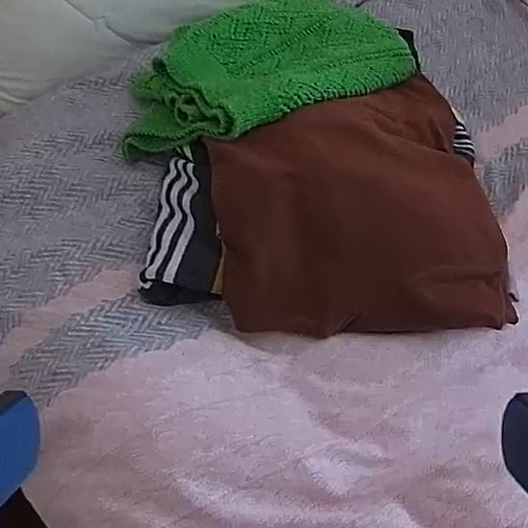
- the green knit garment at <241, 68> distance to camera (inches): 28.5
- camera range to the brown garment at <352, 219> (inches): 24.0
- the brown garment at <352, 219>_width (inches): 10.0
